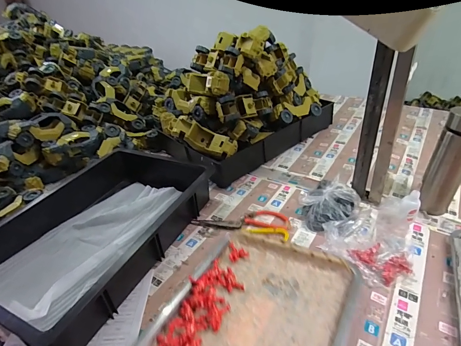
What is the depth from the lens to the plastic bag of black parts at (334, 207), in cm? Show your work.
Edge pixels: (306, 226), (351, 187)
Real span across the view ≈ 12.3 cm
Span in pixels = √((351 − 306)² + (226 − 187)²) = 60 px
Focal length ≈ 300 px
Distance from the camera = focal length × real span ÷ span in pixels = 300 × 12.3 ÷ 60 = 61.5 cm
